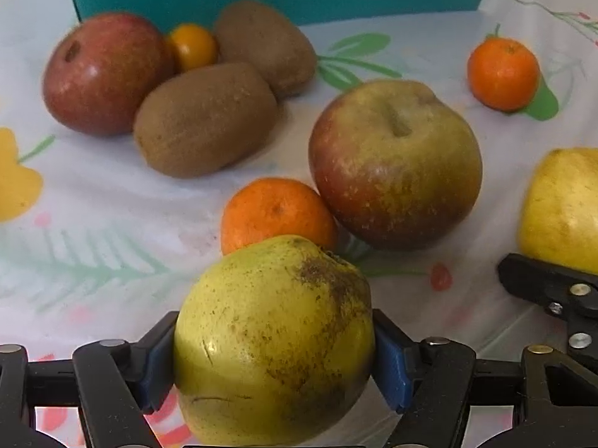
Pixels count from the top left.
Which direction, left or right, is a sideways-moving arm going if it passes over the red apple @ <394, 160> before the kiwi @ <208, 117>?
left
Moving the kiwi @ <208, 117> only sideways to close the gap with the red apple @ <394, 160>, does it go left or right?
right
